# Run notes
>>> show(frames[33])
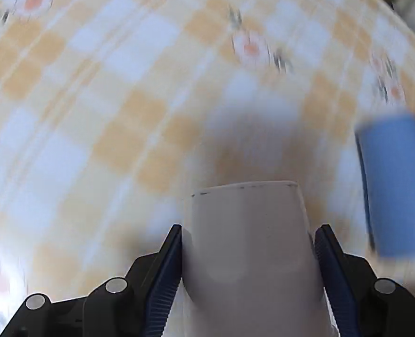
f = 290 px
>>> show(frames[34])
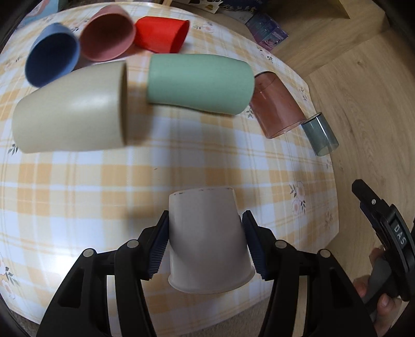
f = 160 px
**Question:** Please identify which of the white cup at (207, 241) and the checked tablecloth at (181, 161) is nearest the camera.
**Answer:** The white cup.

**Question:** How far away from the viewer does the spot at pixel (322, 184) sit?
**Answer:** 327 mm.

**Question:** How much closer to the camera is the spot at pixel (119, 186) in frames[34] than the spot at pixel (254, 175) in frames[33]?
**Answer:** 59 mm.

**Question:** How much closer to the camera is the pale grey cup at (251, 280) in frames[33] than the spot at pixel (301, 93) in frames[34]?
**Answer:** 326 mm.

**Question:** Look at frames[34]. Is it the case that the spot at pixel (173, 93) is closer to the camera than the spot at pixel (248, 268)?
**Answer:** Nope.

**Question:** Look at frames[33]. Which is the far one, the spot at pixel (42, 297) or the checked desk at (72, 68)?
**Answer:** The checked desk at (72, 68).

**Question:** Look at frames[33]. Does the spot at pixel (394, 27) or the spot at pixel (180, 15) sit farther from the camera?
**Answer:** The spot at pixel (394, 27).

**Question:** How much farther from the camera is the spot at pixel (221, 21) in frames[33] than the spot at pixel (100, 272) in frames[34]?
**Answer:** 142 mm.

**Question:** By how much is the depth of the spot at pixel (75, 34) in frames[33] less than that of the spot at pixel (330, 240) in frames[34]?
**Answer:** 149 mm.

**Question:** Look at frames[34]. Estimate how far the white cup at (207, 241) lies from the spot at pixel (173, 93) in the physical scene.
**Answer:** 129 mm.

